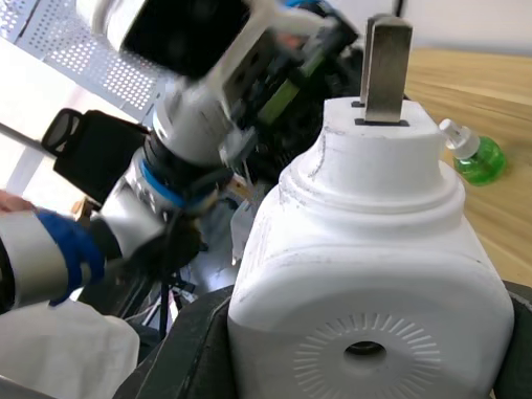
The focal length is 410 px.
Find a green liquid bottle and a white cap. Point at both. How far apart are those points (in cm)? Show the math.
Green liquid bottle: at (479, 156), depth ≈ 40.4 cm
White cap: at (463, 141), depth ≈ 39.5 cm
Offset in the image plane ≈ 2.2 cm
Depth offset = 40.4 − 39.5 = 0.9 cm
Distance = √(offset in the image plane² + depth offset²) = √(2.2² + 0.9²) = 2.4 cm
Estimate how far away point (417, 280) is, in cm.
7.0
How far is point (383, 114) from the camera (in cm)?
7.5
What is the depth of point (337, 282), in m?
0.070
